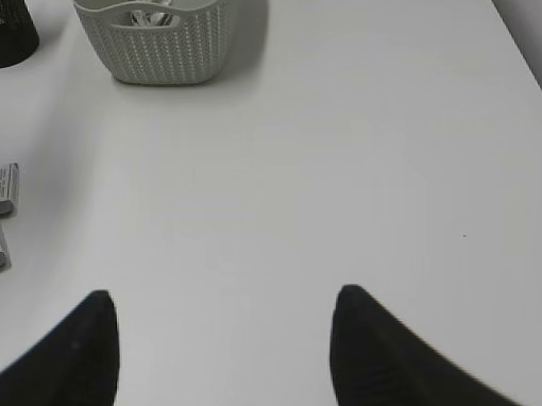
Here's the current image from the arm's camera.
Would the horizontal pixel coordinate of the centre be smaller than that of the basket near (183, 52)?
No
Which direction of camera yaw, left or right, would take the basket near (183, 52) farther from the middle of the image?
Right
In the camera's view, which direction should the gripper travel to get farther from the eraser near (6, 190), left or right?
Right
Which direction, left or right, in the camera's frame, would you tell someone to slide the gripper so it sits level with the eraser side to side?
Left
